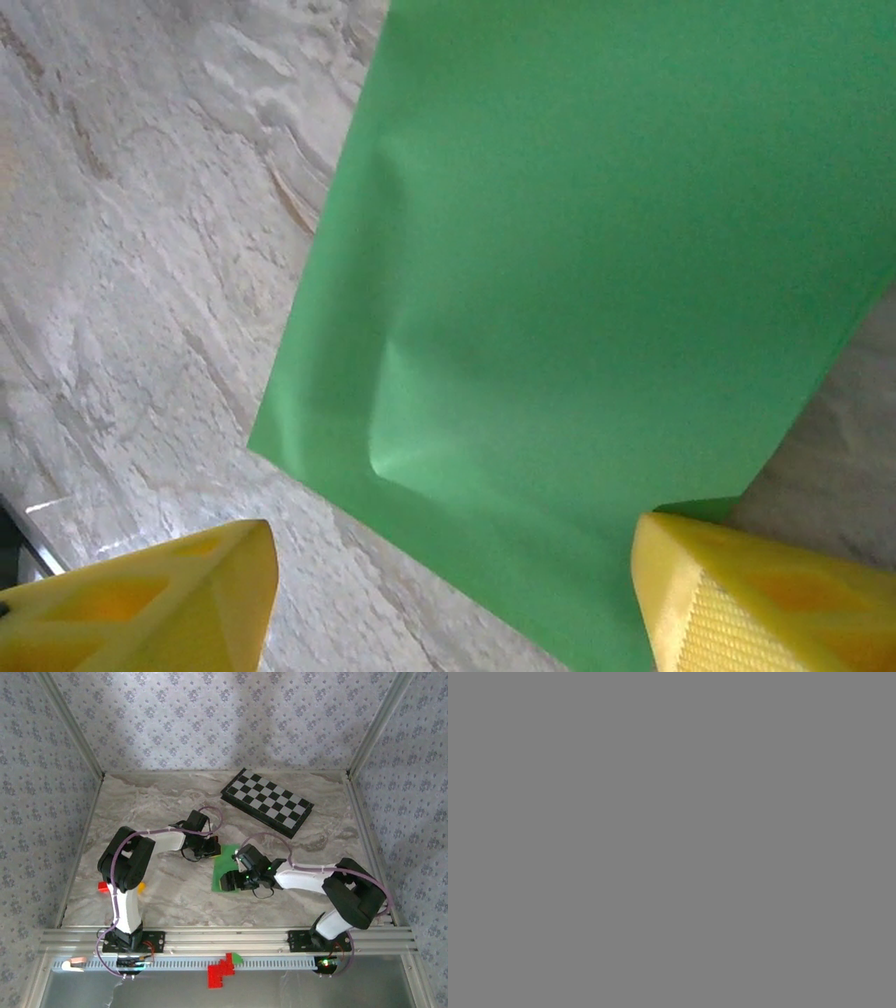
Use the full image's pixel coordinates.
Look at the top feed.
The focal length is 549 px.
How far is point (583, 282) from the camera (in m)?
0.094
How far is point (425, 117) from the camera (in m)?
0.107
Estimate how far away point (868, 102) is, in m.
0.071
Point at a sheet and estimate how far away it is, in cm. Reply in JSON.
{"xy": [602, 281], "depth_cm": 9.3}
